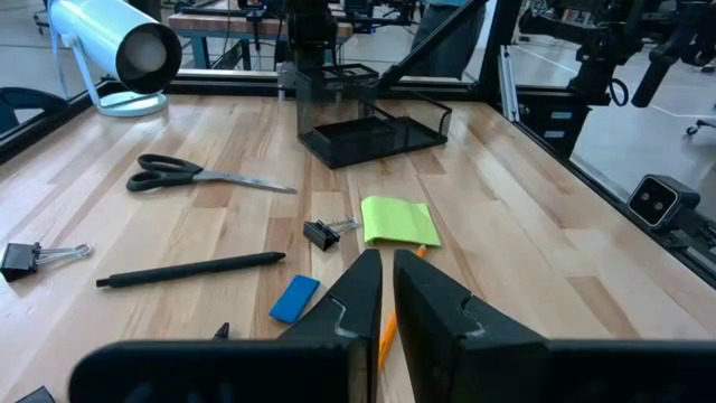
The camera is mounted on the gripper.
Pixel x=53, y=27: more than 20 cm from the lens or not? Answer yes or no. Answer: yes
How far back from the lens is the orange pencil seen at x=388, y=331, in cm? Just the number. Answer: 26.5
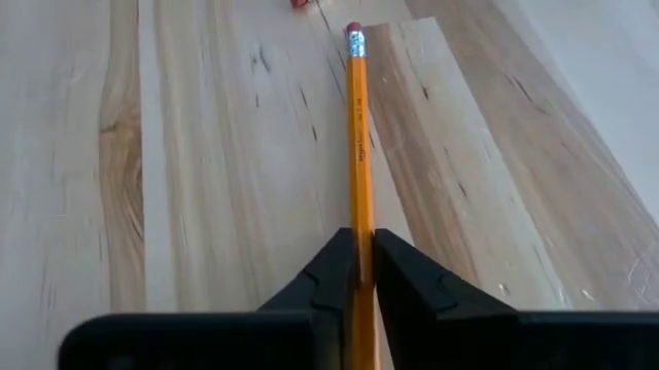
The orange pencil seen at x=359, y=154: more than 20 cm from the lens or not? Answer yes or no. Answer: no
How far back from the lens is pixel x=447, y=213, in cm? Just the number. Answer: 11.0
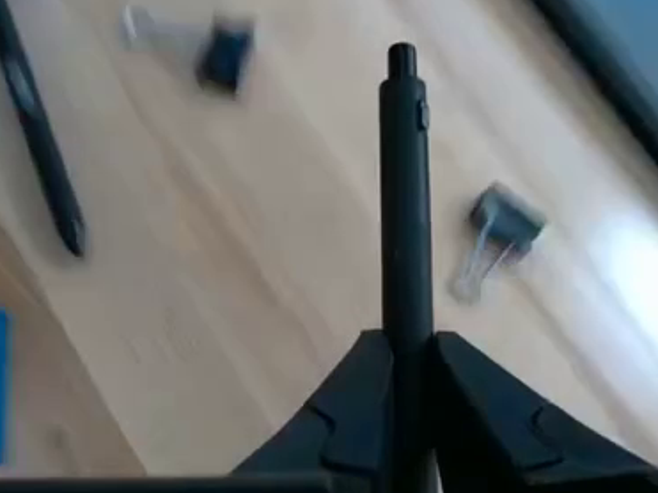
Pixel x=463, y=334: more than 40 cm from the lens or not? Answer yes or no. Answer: no
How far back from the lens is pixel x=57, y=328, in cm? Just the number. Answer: 20.6
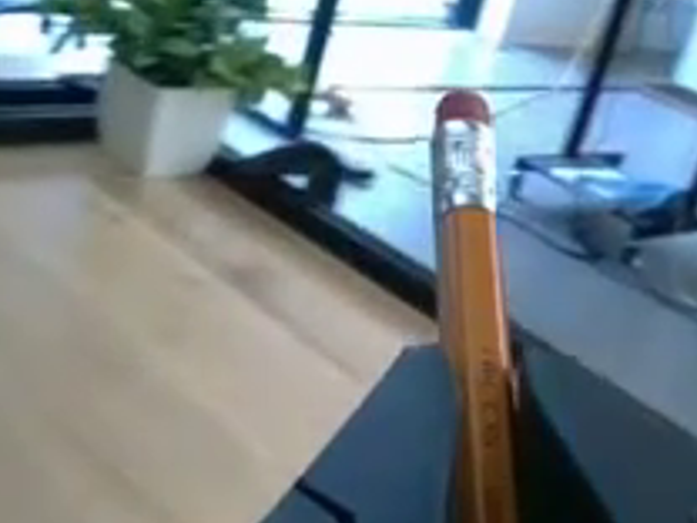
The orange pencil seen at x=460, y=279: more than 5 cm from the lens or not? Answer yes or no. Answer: yes
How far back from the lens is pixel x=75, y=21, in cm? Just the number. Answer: 70.5
